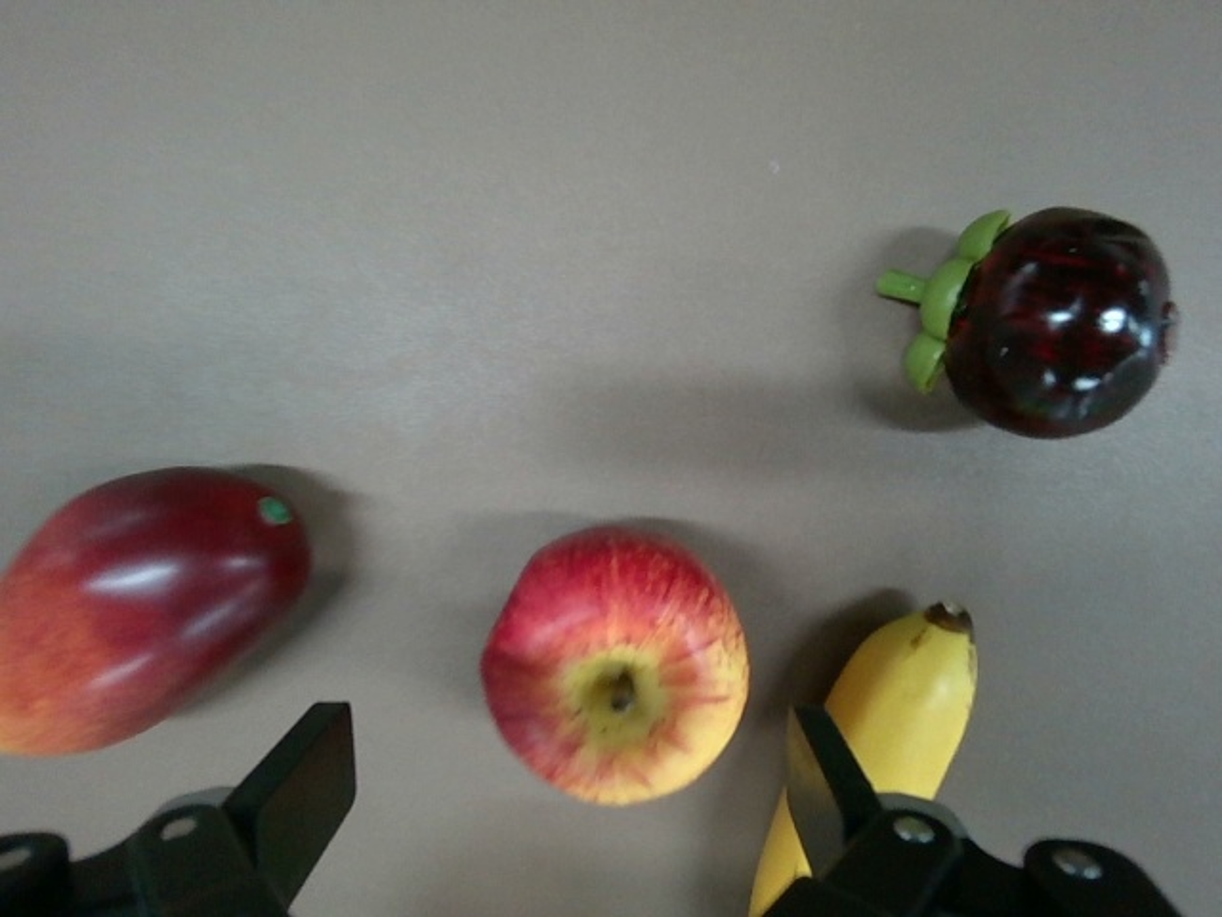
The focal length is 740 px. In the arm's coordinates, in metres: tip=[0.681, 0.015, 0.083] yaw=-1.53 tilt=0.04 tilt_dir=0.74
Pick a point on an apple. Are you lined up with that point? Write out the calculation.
Apple: pixel (615, 661)
Spot straight below the gripper: (579, 705)
Error right in the picture ~ 0.009 m
Error up in the picture ~ 0.011 m
Picture right, in the arm's axes = (cos(yaw), sin(yaw)) = (cos(-1.53), sin(-1.53)) = (0.041, -0.999)
Picture up, in the arm's axes = (-sin(yaw), cos(yaw)) = (0.999, 0.041)
Move = error right * picture right + error up * picture up = 0.009 * (0.041, -0.999) + 0.011 * (0.999, 0.041) = (0.011, -0.009) m
Target = tip + move = (0.681, 0.015) + (0.011, -0.009) = (0.692, 0.006) m
Distance to move = sqrt(0.011**2 + (-0.009)**2) = 0.014 m
Lined up (within 0.02 m)? 0.014 < 0.02, so yes
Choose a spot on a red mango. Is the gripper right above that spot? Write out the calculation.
Red mango: pixel (144, 602)
Spot straight below the gripper: (579, 705)
Error right in the picture ~ -0.117 m
Error up in the picture ~ 0.027 m
Picture right, in the arm's axes = (cos(yaw), sin(yaw)) = (cos(-1.53), sin(-1.53)) = (0.041, -0.999)
Picture up, in the arm's axes = (-sin(yaw), cos(yaw)) = (0.999, 0.041)
Move = error right * picture right + error up * picture up = -0.117 * (0.041, -0.999) + 0.027 * (0.999, 0.041) = (0.022, 0.118) m
Target = tip + move = (0.681, 0.015) + (0.022, 0.118) = (0.703, 0.133) m
Distance to move = sqrt(0.022**2 + 0.118**2) = 0.120 m
Lined up (within 0.02 m)? 0.120 >= 0.02, so no
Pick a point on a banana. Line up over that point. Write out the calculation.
Banana: pixel (883, 734)
Spot straight below the gripper: (579, 705)
Error right in the picture ~ 0.085 m
Error up in the picture ~ -0.020 m
Picture right, in the arm's axes = (cos(yaw), sin(yaw)) = (cos(-1.53), sin(-1.53)) = (0.041, -0.999)
Picture up, in the arm's axes = (-sin(yaw), cos(yaw)) = (0.999, 0.041)
Move = error right * picture right + error up * picture up = 0.085 * (0.041, -0.999) + (-0.020) * (0.999, 0.041) = (-0.016, -0.086) m
Target = tip + move = (0.681, 0.015) + (-0.016, -0.086) = (0.665, -0.071) m
Distance to move = sqrt((-0.016)**2 + (-0.086)**2) = 0.087 m
Lined up before moving (within 0.02 m)? 0.087 >= 0.02, so no
